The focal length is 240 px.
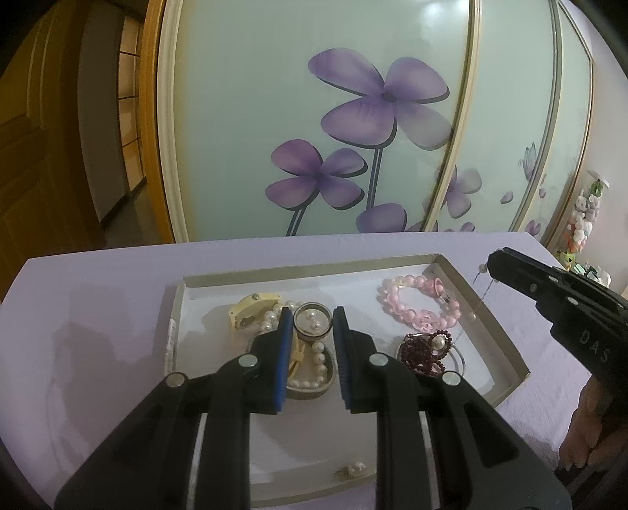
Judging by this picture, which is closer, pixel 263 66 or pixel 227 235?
pixel 263 66

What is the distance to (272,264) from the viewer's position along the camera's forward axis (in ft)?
0.882

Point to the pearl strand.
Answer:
[319, 359]

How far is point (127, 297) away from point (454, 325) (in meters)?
0.345

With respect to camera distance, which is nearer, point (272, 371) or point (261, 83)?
point (272, 371)

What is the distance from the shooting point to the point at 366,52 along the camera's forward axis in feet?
1.371

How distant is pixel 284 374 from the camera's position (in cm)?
7.8

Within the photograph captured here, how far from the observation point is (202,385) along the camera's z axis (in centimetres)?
6.8

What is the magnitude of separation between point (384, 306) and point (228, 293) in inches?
6.09

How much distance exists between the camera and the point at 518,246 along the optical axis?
1.298 ft

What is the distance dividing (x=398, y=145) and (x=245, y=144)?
0.417 metres

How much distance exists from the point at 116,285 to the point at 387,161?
0.681m

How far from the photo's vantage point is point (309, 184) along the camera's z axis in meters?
0.627

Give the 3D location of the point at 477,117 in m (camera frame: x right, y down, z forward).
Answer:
(0.577, -0.487, 0.591)

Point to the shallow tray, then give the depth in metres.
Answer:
(506, 345), 0.173 metres

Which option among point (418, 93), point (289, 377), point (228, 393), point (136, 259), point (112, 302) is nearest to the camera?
point (228, 393)

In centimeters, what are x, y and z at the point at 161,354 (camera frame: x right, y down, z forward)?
(-12.8, 8.3, 16.1)

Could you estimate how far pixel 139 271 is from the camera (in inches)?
9.03

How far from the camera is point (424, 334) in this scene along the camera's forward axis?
0.666ft
